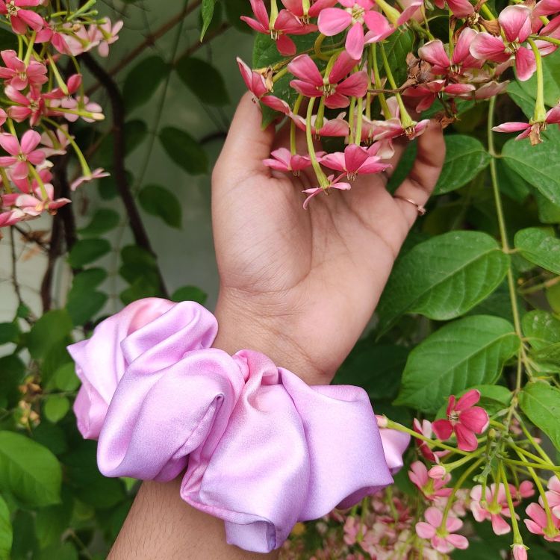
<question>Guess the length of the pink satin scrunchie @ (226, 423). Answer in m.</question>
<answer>0.135</answer>
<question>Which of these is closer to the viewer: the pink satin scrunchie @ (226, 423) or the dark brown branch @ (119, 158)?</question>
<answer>pink satin scrunchie</answer>
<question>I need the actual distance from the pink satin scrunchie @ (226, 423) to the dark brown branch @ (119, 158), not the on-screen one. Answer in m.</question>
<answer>0.259</answer>
